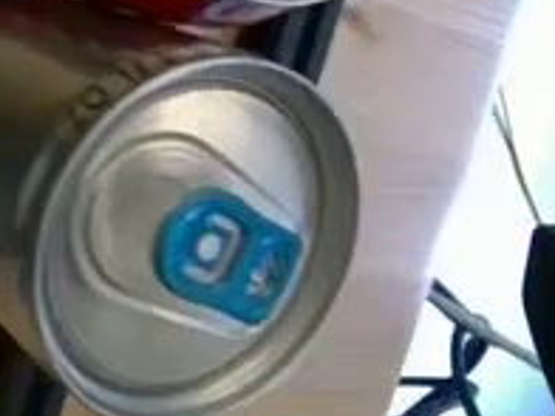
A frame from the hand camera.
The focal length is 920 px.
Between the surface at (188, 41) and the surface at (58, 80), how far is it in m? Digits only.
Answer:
0.019
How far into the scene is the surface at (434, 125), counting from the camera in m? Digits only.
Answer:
0.349
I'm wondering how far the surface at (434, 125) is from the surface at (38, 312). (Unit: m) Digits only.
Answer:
0.255
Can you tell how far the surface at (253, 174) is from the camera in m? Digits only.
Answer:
0.127
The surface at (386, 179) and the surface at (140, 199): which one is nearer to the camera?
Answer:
surface at (140, 199)
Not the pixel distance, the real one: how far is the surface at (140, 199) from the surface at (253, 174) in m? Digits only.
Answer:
0.017
